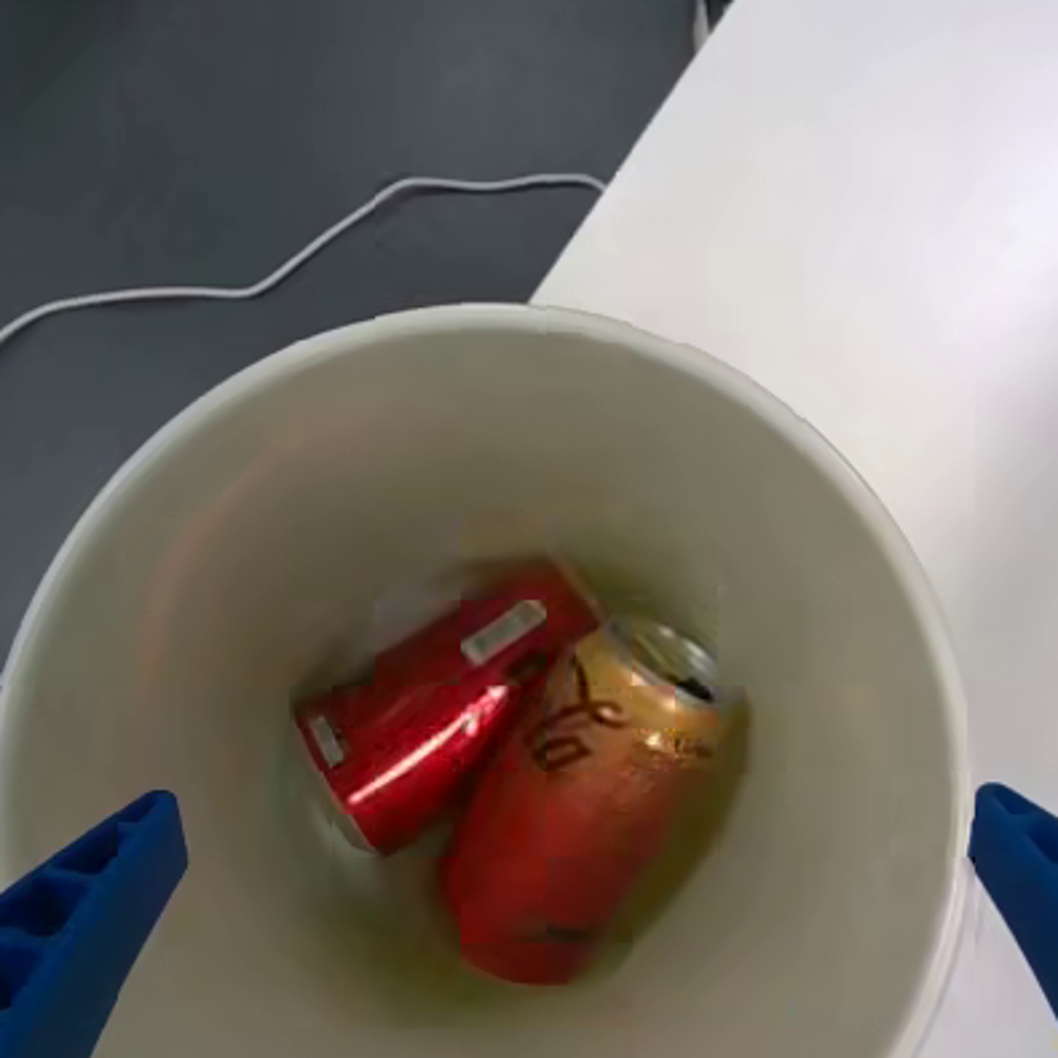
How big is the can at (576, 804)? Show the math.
Physical size ≈ 13.6 cm
Opposite edges: (474, 966), (682, 638)
Apparent size = √((682 - 474)² + (966 - 638)²) = 388 px
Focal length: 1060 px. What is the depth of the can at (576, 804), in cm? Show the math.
Distance from the camera = focal length · physical size / apparent size = 1060 · 13.6 / 388 = 37.2 cm
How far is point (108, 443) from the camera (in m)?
1.252
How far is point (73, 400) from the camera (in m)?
1.260
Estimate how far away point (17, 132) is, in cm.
133.2
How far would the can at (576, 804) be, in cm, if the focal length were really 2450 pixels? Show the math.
Distance from the camera = focal length · physical size / apparent size = 2450 · 13.6 / 388 = 85.9 cm
